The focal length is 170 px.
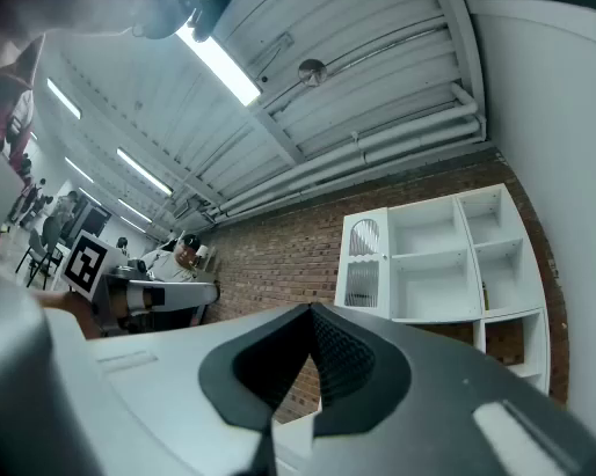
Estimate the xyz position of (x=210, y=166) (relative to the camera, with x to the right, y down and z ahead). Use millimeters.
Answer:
(-1398, -1107, 2505)

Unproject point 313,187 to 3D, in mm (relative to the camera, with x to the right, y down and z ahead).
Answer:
(169, -563, 1874)

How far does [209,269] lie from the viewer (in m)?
2.92

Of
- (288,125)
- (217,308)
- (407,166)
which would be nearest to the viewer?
(407,166)

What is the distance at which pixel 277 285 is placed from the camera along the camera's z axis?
5.665ft

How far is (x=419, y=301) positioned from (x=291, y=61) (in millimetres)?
2013

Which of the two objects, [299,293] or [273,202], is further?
[273,202]

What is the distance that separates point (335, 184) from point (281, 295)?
1277mm

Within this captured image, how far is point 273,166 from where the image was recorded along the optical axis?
225.1cm

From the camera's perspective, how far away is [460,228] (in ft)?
2.35

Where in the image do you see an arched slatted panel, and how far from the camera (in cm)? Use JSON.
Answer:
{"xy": [365, 266], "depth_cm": 103.1}

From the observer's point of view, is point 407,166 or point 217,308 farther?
point 217,308

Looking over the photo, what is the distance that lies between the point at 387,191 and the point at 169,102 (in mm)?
2724

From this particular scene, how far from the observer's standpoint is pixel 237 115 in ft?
5.42

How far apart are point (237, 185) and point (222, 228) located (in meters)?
1.06

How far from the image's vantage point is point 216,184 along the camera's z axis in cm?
290.2

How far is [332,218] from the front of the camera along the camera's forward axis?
170.1 centimetres

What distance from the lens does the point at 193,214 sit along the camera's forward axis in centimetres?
355.0
